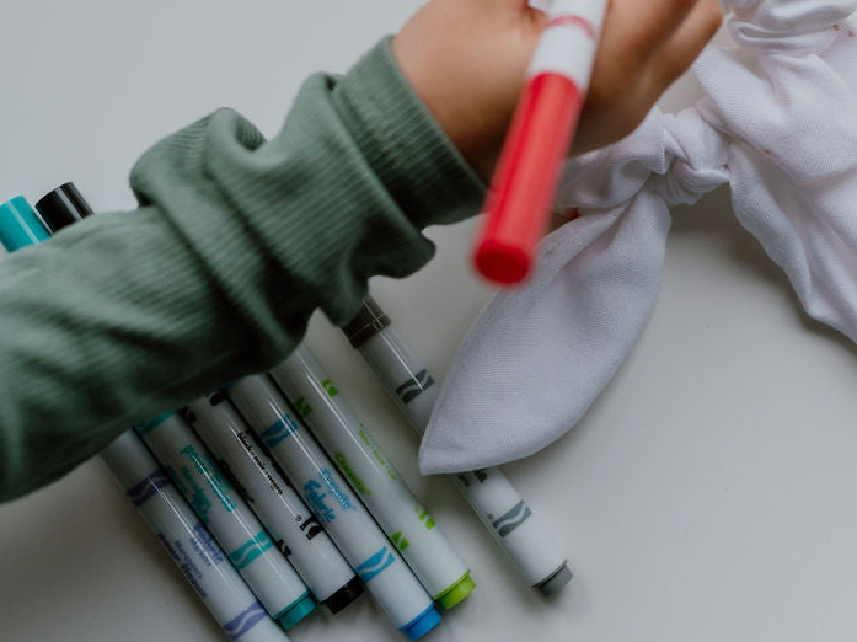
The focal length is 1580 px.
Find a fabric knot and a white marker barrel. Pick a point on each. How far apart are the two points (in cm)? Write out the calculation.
Fabric knot: pixel (739, 140), depth: about 45.7 cm
White marker barrel: pixel (470, 485), depth: about 46.3 cm
Offset across the image: about 12.8 cm
Depth offset = 46.3 - 45.7 = 0.6 cm
Total distance = sqrt(offset across the image^2 + depth offset^2) = sqrt(12.8^2 + 0.6^2) = 12.8 cm
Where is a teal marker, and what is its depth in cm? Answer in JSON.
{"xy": [207, 475], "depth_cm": 45.5}
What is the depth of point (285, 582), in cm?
45.7
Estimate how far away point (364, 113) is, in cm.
37.4
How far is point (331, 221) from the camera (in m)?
0.377
